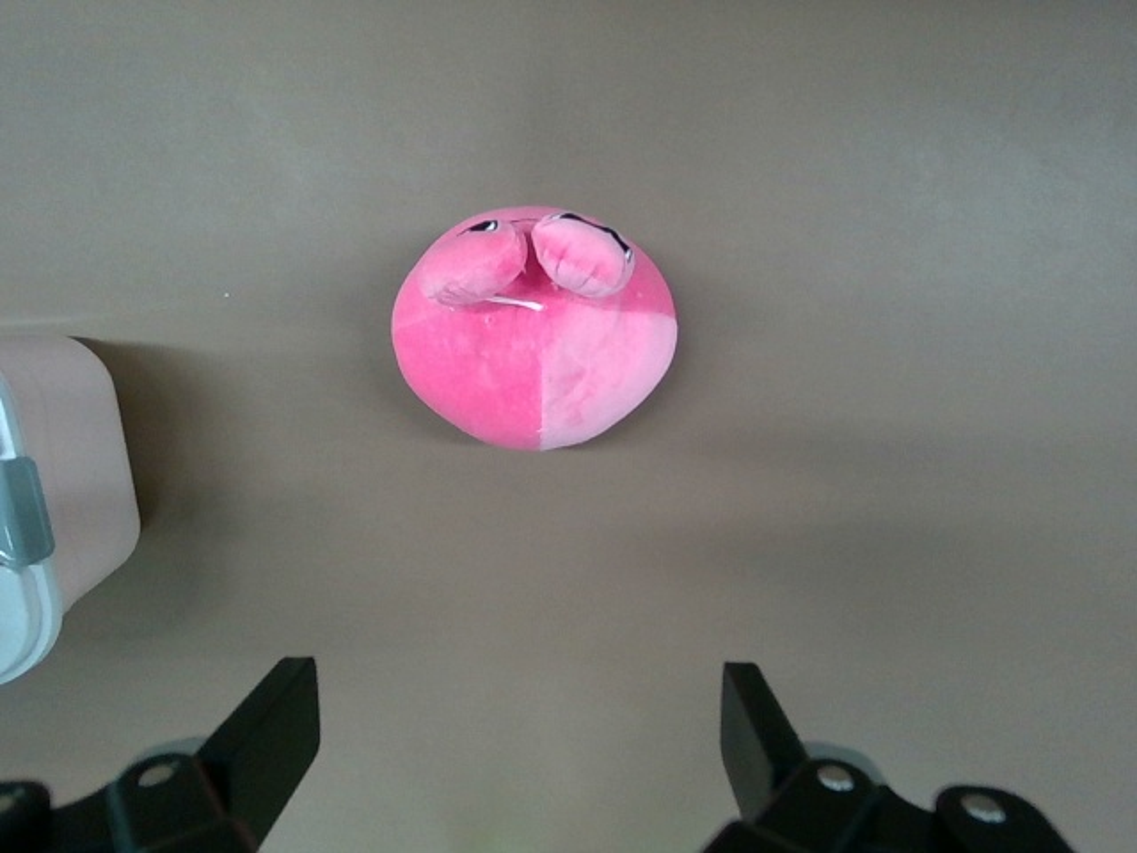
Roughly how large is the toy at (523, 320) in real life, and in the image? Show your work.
Physical size ≈ 16.1 cm
Edges: (425, 252), (640, 401)
Size in the image = √((640 - 425)² + (401 - 252)²) = 262 px
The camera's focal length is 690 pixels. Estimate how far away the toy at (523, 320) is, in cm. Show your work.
Distance from the camera = focal length × physical size / size in the image = 690 × 16.1 / 262 = 42.4 cm
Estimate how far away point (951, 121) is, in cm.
47.4
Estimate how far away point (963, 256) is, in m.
0.494
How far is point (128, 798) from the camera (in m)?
0.100
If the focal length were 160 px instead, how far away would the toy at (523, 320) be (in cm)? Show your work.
Distance from the camera = focal length × physical size / size in the image = 160 × 16.1 / 262 = 9.8 cm
